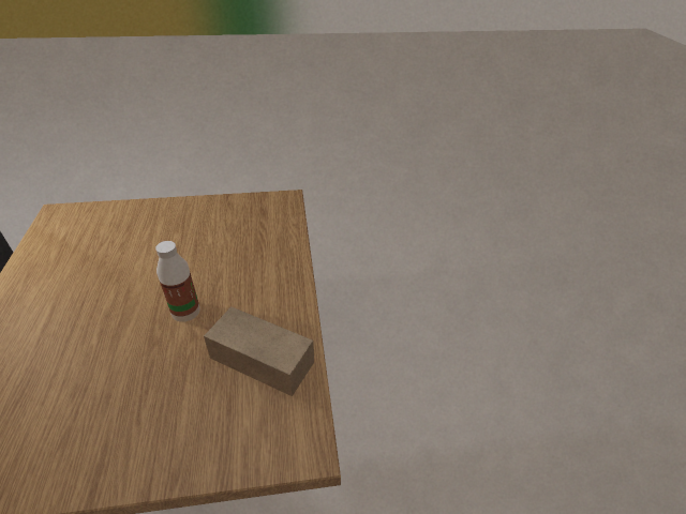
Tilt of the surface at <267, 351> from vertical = 90°
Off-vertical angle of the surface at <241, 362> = 0°
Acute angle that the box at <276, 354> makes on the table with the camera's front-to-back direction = 65°
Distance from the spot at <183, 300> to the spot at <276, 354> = 20.8 cm
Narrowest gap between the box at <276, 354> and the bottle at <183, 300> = 8.1 cm
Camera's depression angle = 41°
